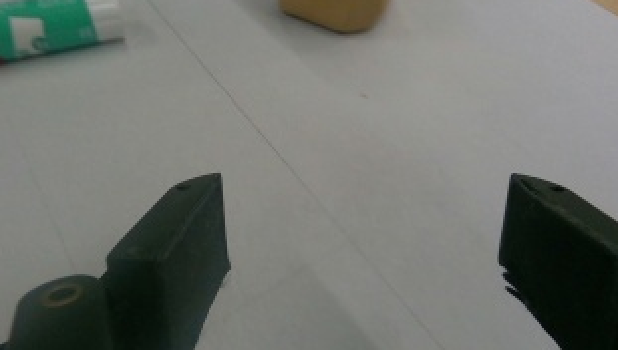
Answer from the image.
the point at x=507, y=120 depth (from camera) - 23.3 cm.
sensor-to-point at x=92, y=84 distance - 21.5 cm.
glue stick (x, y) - x=12, y=30
